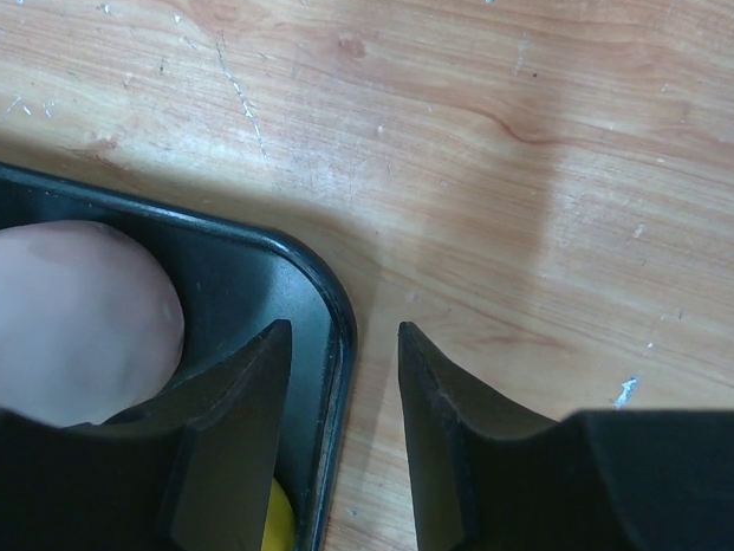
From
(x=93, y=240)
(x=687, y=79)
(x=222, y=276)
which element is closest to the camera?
(x=687, y=79)

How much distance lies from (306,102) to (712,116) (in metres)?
0.12

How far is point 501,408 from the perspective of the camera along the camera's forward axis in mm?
79

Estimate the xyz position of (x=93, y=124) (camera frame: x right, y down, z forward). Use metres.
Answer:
(-0.107, -0.059, 0.178)

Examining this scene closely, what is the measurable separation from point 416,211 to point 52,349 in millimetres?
116

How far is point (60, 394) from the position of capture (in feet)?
0.42

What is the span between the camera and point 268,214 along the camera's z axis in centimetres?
16.9

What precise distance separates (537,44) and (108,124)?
15.6cm

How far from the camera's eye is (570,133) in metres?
0.13

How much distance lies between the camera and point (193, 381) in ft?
0.30

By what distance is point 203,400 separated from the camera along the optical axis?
0.08m

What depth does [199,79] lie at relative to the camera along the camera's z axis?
0.16 meters

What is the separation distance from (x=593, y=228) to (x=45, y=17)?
208mm

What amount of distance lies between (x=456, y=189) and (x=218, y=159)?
8.7 cm

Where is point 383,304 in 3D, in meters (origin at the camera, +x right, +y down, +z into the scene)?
(0.006, 0.010, 0.167)

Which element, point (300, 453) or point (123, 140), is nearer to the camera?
point (123, 140)

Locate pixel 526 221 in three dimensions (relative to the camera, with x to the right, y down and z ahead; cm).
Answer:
(5.0, -1.7, 14.4)

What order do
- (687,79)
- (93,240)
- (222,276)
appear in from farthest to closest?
(222,276)
(93,240)
(687,79)

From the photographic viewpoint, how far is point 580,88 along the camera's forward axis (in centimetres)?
12.9

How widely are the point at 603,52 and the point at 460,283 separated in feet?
0.26

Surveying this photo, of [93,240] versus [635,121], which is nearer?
[635,121]

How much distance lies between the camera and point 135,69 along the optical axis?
165mm

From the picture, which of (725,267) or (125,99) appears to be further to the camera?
(125,99)
